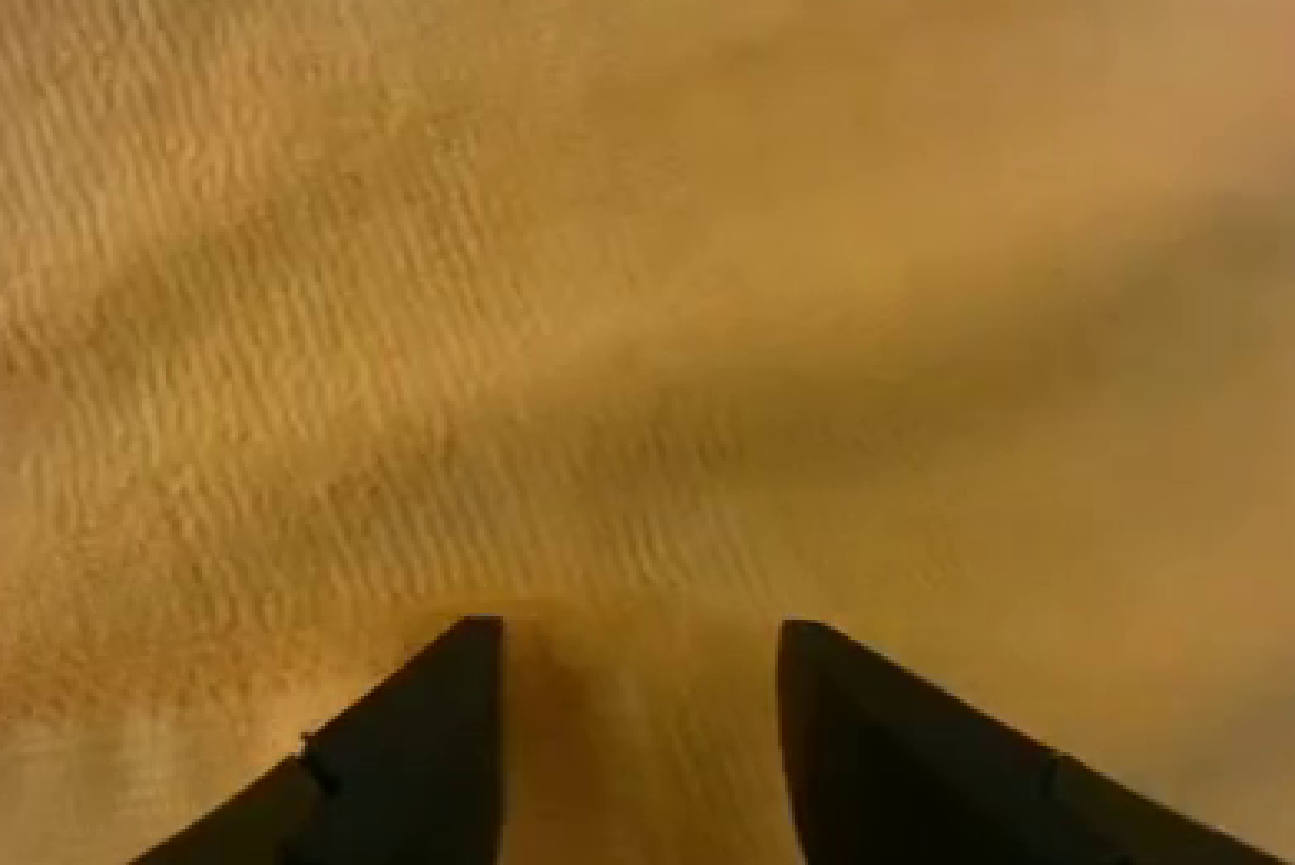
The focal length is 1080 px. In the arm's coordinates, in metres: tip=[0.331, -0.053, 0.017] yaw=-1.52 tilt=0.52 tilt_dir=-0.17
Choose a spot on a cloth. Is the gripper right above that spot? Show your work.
Cloth: pixel (193, 273)
Where the gripper would land: (636, 664)
Gap right in the image ≈ -0.046 m
Gap up in the image ≈ 0.040 m
Image right, in the arm's axes = (cos(yaw), sin(yaw)) = (cos(-1.52), sin(-1.52)) = (0.051, -0.999)
Image up, in the arm's axes = (-sin(yaw), cos(yaw)) = (0.999, 0.051)
Move = gap right × image right + gap up × image up = -0.046 × (0.051, -0.999) + 0.040 × (0.999, 0.051) = (0.038, 0.048) m
New position = tip + move = (0.331, -0.053) + (0.038, 0.048) = (0.369, -0.005) m
Length of the move = √(0.038² + 0.048²) = 0.061 m
Lined up (within 0.02 m)? 0.061 ≥ 0.02, so no
